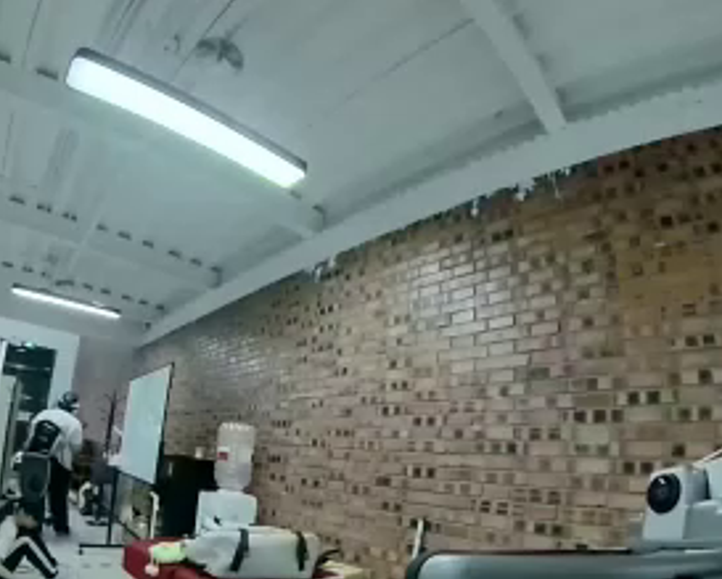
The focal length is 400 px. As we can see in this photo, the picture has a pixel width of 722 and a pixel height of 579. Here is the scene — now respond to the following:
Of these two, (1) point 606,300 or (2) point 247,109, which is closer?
(1) point 606,300

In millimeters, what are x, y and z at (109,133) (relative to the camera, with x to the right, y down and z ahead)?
(-1314, -937, 1972)

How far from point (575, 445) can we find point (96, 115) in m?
2.769

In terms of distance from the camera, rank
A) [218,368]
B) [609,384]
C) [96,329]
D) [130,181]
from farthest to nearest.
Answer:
[96,329], [218,368], [130,181], [609,384]

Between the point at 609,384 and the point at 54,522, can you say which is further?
the point at 54,522

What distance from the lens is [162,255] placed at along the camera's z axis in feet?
11.826

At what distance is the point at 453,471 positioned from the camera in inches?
64.75

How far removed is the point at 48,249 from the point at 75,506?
147.11 inches

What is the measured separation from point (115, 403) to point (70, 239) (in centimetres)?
250.3

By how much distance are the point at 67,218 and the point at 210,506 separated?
2.743 metres

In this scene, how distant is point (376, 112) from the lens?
2.249 metres

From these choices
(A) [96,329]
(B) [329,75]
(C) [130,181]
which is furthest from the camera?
(A) [96,329]

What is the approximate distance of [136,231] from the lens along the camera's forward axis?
330.0 centimetres

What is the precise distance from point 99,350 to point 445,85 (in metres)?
5.170

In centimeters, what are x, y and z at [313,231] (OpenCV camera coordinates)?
(-33.9, -43.1, 299.4)

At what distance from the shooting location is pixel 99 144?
231.3 cm

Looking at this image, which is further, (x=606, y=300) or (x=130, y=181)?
(x=130, y=181)

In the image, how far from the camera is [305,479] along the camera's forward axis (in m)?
2.166

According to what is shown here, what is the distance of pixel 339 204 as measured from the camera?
3.015 m

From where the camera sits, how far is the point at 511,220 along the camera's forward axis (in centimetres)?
196.6

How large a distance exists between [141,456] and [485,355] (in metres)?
2.515

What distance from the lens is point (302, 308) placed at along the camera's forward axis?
278.3 cm

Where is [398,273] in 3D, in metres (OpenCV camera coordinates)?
(0.207, -0.091, 2.322)
